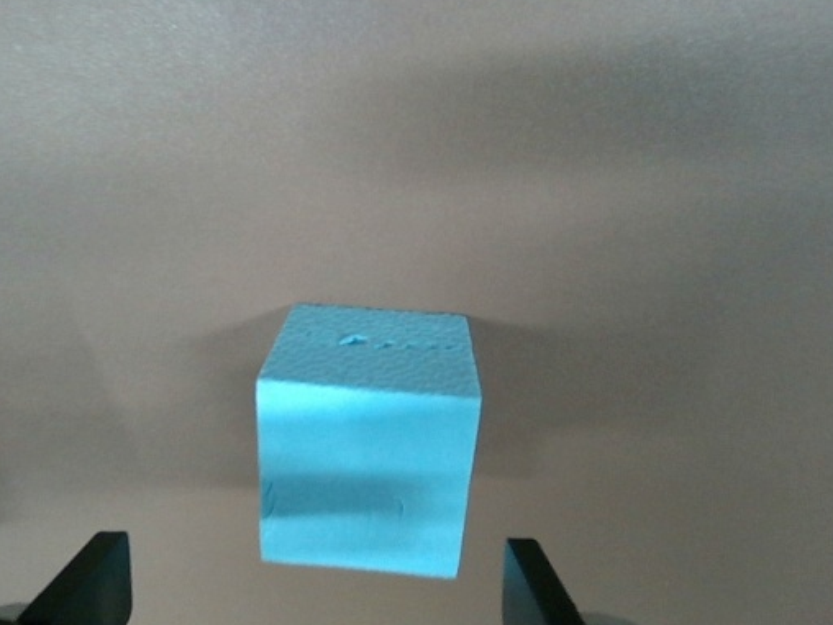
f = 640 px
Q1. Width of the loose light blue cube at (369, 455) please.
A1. approximately 5.9 cm

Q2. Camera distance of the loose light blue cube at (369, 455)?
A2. approximately 17.2 cm

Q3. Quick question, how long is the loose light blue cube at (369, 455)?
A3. approximately 8.2 cm

